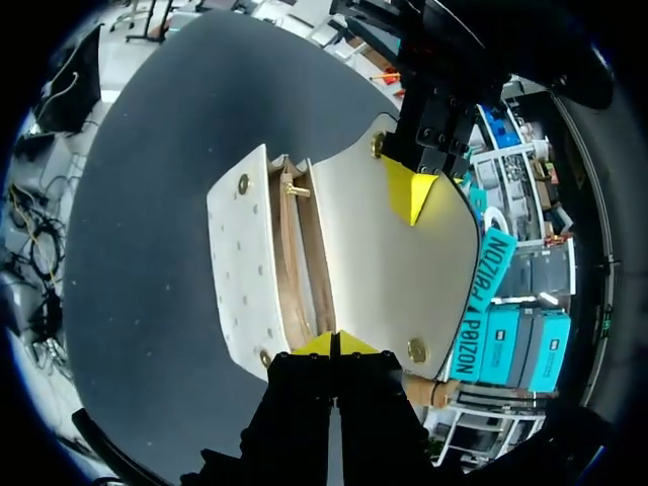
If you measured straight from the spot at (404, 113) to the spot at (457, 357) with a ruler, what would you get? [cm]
106.7 cm

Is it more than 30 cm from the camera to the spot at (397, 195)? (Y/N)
N

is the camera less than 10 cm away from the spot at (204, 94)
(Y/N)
N

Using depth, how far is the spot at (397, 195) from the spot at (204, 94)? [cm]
32.4 cm

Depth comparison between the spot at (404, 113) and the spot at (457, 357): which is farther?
the spot at (457, 357)

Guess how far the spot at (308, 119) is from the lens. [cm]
34.2 cm

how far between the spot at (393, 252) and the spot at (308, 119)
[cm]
32.8 cm

